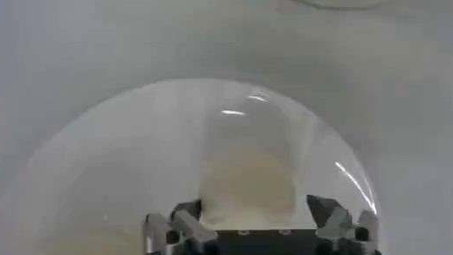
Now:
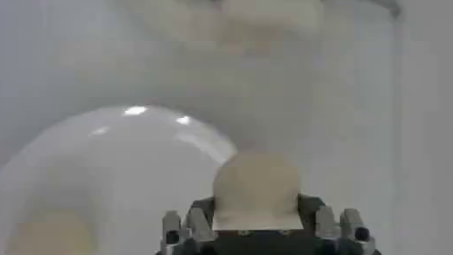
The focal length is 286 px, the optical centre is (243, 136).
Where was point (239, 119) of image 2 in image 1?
[355, 102]
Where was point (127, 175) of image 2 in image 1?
[203, 178]
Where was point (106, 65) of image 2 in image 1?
[177, 17]
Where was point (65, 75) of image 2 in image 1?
[121, 28]
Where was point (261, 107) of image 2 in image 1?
[384, 87]
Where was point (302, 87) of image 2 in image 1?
[439, 60]
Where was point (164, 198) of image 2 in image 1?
[252, 213]
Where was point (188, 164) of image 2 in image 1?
[288, 165]
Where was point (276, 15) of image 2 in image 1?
out of view
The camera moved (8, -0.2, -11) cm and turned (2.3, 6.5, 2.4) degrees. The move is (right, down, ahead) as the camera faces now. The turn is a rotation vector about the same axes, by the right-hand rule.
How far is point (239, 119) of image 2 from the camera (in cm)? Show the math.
Same point in image 1: (355, 102)
Lens distortion: small
Without the rotation = (355, 102) rotated by (-2.3, -6.5, -2.4) degrees = (317, 111)
Disparity in x = 317 - 239 = 78 px
Pixels from centre = 317 - 243 = 74 px
Depth = (focal length * move right - pixels from centre * move ahead) / disparity = (286 * 8 - 74 * (-11)) / 78 = (2288 - (-814)) / 78 = 3102 / 78 = 39.8 cm
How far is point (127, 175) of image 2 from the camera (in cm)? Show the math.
Same point in image 1: (203, 178)
Lens distortion: small
Without the rotation = (203, 178) rotated by (-2.3, -6.5, -2.4) degrees = (171, 193)
Disparity in x = 171 - 127 = 44 px
Pixels from centre = 171 - 243 = -72 px
Depth = (focal length * move right - pixels from centre * move ahead) / disparity = (286 * 8 - (-72) * (-11)) / 44 = (2288 - 792) / 44 = 1496 / 44 = 34.0 cm
